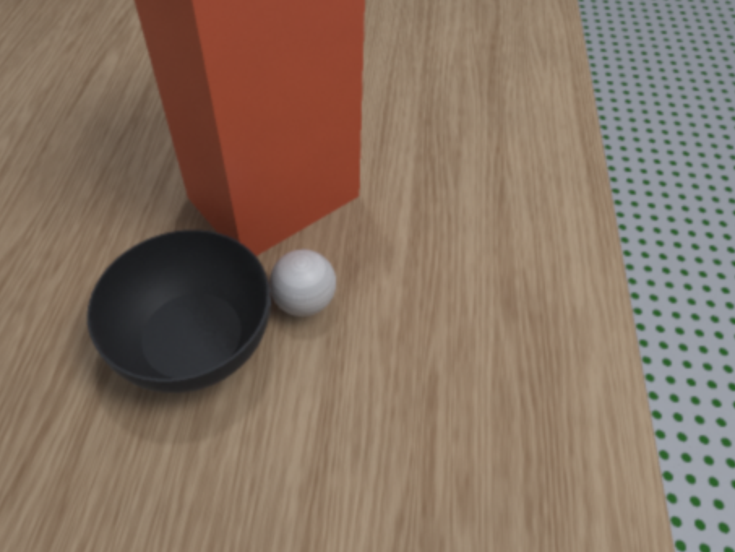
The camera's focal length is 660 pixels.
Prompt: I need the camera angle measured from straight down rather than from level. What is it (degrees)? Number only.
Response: 36

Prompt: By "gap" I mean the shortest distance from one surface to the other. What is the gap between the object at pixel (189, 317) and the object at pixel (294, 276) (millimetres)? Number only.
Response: 3

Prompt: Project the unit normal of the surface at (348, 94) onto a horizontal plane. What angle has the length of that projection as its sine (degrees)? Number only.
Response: 90

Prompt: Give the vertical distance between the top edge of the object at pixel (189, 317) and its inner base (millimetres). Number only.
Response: 40

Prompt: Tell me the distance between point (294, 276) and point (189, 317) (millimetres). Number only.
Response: 80

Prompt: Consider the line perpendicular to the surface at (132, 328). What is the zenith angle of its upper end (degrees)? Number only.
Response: 40

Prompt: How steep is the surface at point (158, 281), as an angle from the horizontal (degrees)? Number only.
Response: 49

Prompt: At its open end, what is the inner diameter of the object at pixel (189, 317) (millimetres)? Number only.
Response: 104

